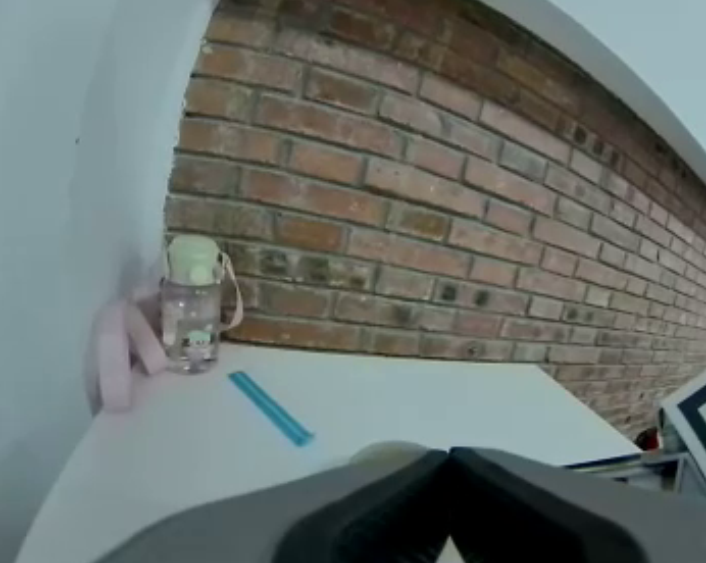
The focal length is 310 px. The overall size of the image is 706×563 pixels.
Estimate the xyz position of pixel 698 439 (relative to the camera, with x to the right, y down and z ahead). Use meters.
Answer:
(0.160, 0.078, 0.076)

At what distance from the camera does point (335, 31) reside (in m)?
0.45

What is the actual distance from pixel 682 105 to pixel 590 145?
247mm

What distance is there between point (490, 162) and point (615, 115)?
1.293ft

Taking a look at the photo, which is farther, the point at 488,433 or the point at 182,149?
the point at 182,149

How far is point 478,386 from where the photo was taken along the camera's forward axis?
1.753ft

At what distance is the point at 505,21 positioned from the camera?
45.1cm

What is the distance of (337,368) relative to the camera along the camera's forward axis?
0.54 meters

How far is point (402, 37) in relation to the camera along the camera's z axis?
0.46 metres

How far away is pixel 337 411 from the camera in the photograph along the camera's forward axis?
0.42 metres

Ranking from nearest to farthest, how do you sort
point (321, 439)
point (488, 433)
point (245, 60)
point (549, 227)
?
point (321, 439) → point (488, 433) → point (245, 60) → point (549, 227)

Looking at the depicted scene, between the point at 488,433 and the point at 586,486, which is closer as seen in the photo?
the point at 586,486

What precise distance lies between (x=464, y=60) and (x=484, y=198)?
26.3 centimetres

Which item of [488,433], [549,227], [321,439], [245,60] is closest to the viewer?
[321,439]

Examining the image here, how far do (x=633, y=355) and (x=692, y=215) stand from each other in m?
0.56

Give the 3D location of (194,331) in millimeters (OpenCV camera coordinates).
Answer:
(-220, 65, 428)

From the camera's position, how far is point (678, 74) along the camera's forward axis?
361 mm

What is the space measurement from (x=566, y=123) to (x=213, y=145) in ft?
2.21

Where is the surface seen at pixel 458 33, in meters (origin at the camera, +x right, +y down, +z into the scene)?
(0.156, -0.454, 0.458)

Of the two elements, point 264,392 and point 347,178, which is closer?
point 264,392

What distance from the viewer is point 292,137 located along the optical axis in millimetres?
487

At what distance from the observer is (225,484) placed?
0.28m

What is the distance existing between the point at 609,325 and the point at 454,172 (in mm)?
663
